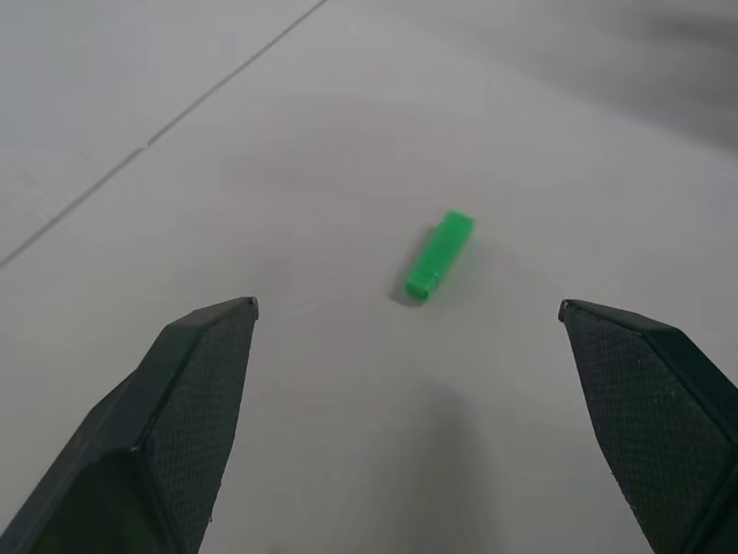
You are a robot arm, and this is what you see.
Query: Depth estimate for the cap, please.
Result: 6.0 inches
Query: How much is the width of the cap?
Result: 0.5 inches
